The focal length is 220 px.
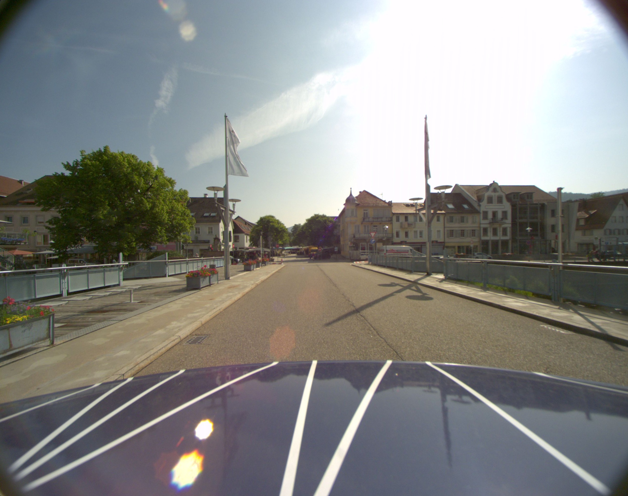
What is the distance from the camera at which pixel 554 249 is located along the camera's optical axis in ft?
180

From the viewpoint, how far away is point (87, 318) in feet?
17.9

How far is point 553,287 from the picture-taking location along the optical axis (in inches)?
231

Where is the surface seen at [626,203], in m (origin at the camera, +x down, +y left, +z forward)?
(-10.68, -71.19, 50.37)

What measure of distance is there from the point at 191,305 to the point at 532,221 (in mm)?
65749

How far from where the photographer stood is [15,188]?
4766cm

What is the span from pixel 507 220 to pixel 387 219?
2616cm

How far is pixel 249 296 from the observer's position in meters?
8.26

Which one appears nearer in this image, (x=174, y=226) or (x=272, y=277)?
(x=272, y=277)

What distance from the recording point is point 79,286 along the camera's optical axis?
799 centimetres

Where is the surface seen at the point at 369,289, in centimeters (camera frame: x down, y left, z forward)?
(163, -225, 916)

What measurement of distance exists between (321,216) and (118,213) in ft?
116

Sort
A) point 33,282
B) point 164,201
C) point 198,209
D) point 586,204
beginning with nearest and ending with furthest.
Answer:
point 33,282 → point 164,201 → point 198,209 → point 586,204

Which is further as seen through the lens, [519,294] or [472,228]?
[472,228]

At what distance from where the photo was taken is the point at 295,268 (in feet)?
68.7

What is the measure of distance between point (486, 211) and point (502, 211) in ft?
11.5

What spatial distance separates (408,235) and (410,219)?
129 inches

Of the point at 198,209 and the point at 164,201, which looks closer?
the point at 164,201

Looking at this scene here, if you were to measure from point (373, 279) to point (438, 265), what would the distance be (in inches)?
154

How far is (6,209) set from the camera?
1470 inches

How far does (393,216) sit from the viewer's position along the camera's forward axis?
144 feet

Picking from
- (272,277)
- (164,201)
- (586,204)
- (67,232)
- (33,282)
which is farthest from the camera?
(586,204)

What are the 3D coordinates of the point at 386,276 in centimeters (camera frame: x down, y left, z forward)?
(154, -422, 1310)
